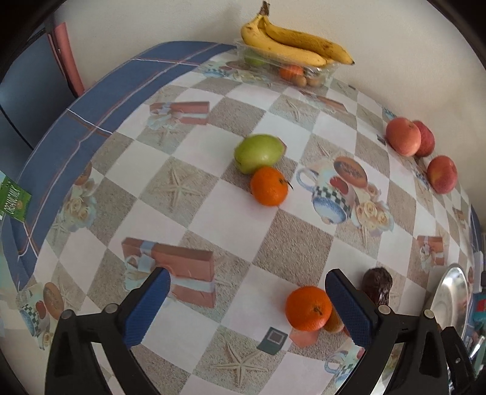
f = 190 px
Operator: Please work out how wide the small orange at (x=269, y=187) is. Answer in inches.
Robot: 1.4 inches
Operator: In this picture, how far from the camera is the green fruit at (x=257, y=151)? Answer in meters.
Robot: 0.160 meters
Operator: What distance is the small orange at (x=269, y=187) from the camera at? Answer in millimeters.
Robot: 154 millimeters
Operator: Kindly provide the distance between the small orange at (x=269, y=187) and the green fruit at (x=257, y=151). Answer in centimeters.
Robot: 3.5 centimeters
